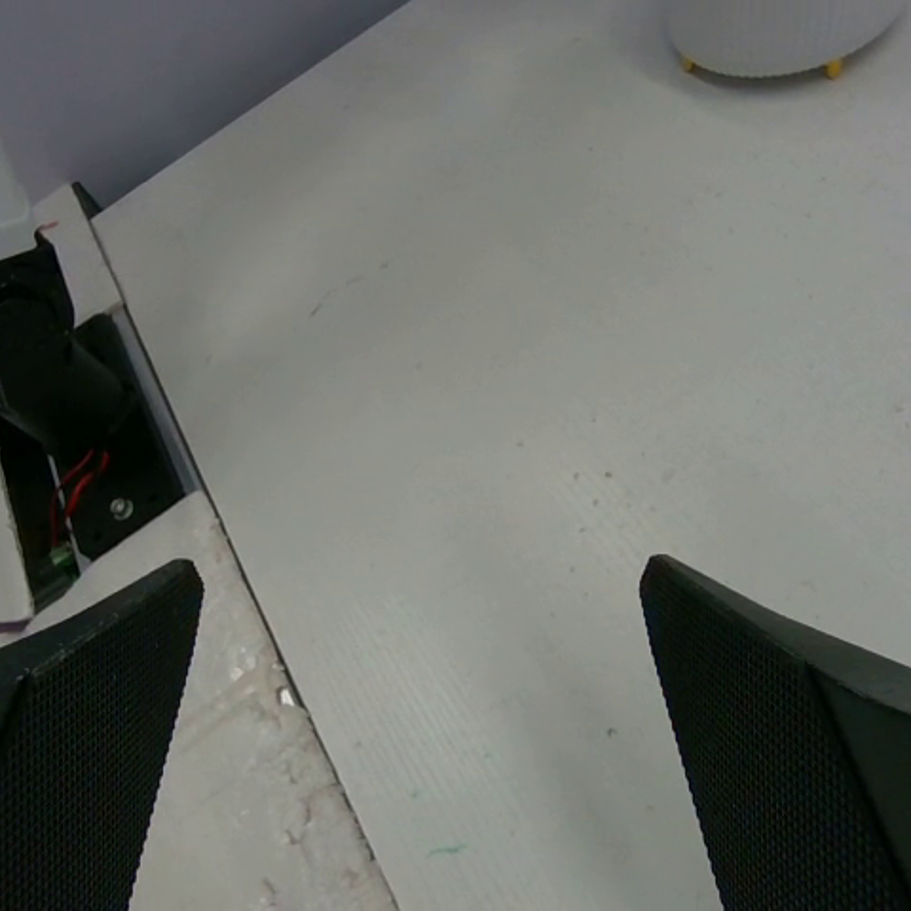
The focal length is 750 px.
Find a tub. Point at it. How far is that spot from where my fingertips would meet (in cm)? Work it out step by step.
Where the fingertips would meet: pixel (421, 557), depth ≈ 14.9 cm
Tub: pixel (784, 35), depth ≈ 41.4 cm
Forward = object depth − fingertip depth = 41.4 − 14.9 = 26.5 cm
Right of the fingertips ≈ 20.1 cm
Down from the fingertips ≈ -26.0 cm
Total distance = √(forward² + right² + down²) = √(26.5² + 20.1² + (-26.0)²) = 42.2 cm
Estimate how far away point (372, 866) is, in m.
0.314
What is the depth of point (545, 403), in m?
0.401
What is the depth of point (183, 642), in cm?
13.7
